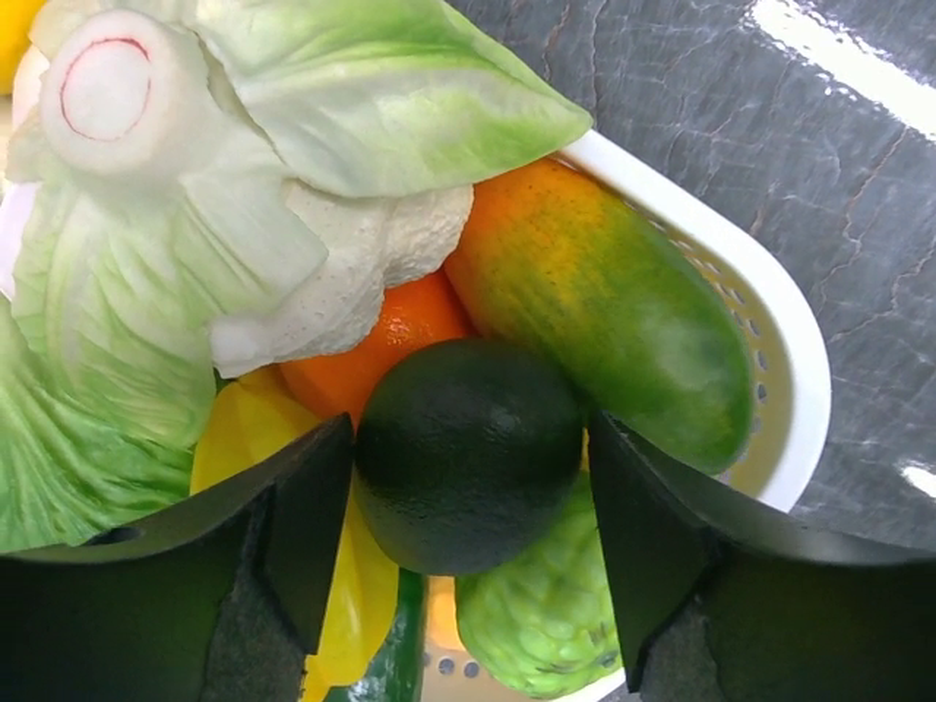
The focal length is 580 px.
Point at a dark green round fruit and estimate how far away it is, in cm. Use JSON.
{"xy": [468, 446], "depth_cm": 13.3}
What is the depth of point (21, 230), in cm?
12.8
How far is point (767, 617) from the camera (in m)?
0.058
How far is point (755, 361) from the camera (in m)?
0.185
